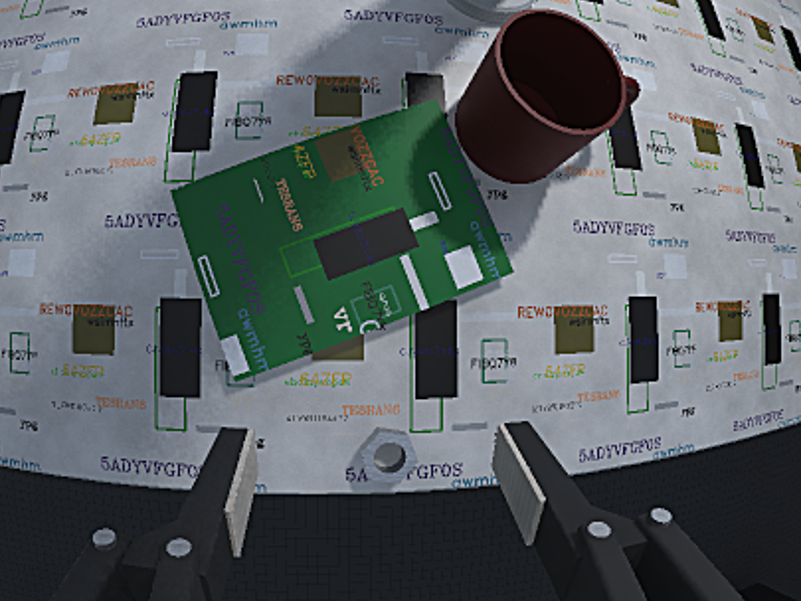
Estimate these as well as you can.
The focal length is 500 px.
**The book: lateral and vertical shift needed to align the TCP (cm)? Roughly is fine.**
left: 1 cm / up: 2 cm

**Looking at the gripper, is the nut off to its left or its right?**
right

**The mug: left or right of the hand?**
right

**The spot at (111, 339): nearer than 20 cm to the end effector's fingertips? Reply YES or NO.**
NO

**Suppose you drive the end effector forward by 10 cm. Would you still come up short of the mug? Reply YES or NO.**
YES

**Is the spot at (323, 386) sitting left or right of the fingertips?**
left

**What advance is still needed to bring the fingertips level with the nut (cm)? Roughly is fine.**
15 cm

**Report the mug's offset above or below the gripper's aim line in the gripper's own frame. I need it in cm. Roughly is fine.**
up: 13 cm

